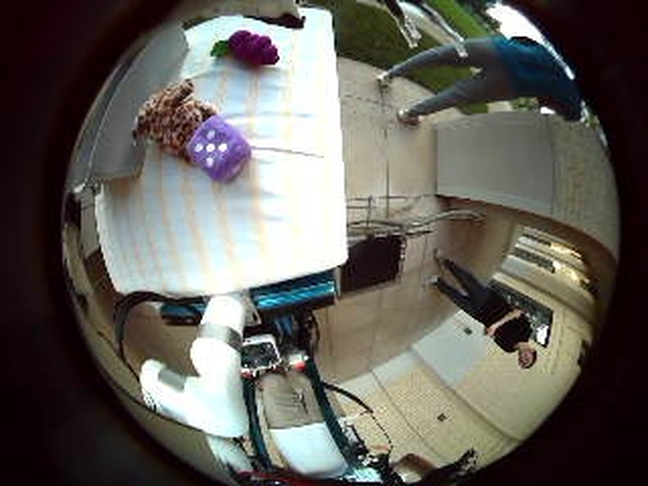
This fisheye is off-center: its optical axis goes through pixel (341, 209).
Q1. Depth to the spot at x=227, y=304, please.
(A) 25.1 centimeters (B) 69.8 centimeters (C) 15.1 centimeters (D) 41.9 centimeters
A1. (A)

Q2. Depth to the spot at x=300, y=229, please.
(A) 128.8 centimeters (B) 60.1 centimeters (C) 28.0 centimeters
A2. (C)

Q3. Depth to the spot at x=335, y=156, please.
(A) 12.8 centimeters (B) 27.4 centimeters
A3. (B)

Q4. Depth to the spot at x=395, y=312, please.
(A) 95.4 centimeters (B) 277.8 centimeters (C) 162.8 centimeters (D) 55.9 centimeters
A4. (C)

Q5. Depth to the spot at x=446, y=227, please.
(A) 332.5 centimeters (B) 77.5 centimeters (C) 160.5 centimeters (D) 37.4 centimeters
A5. (C)

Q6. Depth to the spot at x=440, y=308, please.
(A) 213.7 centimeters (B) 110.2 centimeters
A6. (A)

